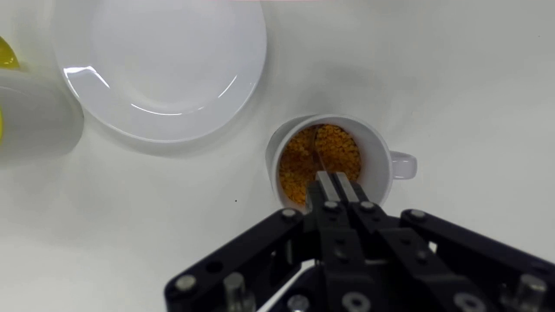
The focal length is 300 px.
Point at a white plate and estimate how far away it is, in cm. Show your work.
Pixel: (161, 57)
Endpoints: (62, 71), (261, 71)
Size in the image = 261 - 62 = 199 px
Actual size ≈ 18.1 cm
Depth = focal length · actual size / size in the image = 300 · 18.1 / 199 = 27.3 cm
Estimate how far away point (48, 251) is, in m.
0.301
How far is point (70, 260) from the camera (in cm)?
30.4
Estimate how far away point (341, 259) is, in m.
0.087
